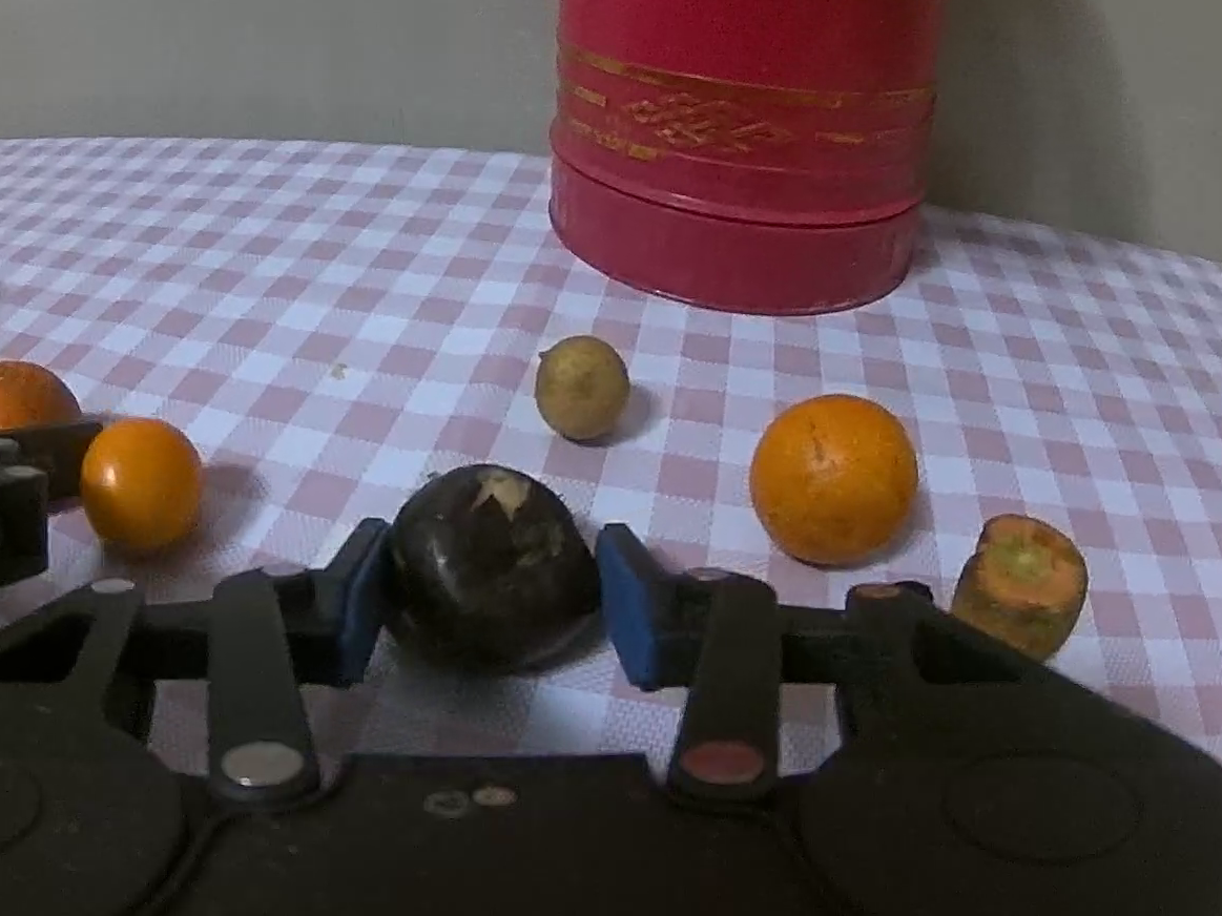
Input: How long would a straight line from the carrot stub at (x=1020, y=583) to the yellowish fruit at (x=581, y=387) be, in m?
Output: About 0.12 metres
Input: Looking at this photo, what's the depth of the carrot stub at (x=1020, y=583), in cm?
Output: About 13 centimetres
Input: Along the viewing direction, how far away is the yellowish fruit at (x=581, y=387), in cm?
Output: About 19 centimetres
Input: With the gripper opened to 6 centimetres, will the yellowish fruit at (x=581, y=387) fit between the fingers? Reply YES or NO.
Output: YES
